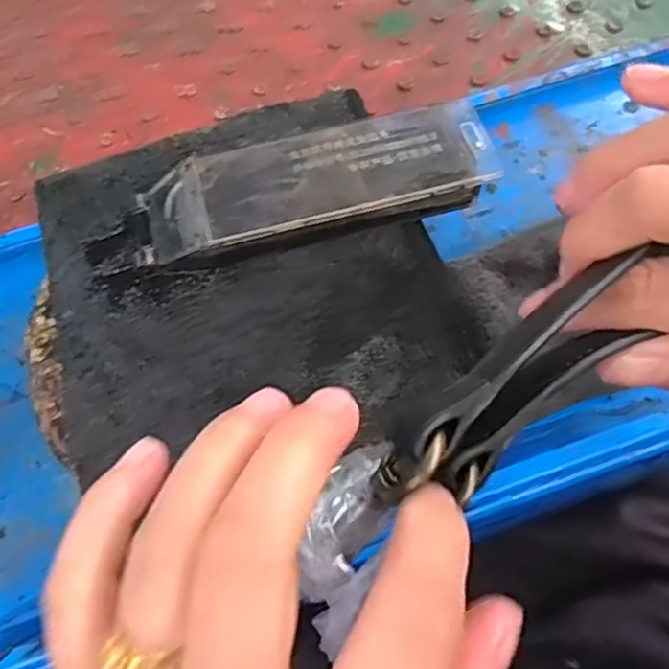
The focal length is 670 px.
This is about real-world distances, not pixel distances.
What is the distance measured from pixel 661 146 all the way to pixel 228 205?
0.513ft

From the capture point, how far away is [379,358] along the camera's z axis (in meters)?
0.254

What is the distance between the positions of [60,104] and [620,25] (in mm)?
374

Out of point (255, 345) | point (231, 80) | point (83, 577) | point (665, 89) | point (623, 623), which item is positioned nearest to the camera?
point (83, 577)

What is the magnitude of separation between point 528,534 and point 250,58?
0.382 m

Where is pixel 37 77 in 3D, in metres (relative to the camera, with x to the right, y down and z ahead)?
(-0.200, -0.173, 0.423)

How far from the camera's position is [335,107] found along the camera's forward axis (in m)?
0.300

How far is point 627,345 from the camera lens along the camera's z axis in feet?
0.564

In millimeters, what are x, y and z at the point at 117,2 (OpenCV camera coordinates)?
(-155, -236, 442)

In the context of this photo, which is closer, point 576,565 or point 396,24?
point 396,24

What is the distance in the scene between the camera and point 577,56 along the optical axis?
16.55 inches

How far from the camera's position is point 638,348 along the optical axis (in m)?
0.171

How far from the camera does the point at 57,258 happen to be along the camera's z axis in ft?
0.900

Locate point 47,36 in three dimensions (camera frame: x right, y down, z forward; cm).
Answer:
(-20.1, -20.7, 43.4)

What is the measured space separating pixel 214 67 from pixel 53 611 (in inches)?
14.35

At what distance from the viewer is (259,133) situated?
29.6 cm

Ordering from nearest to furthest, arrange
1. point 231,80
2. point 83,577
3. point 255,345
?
point 83,577
point 255,345
point 231,80

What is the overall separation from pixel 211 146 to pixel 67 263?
0.081 meters

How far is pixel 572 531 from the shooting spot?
1.656 feet

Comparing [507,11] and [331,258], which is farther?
[507,11]

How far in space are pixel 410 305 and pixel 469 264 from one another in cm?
5.6

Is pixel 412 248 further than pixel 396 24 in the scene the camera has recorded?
No

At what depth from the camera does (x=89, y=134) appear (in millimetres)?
402
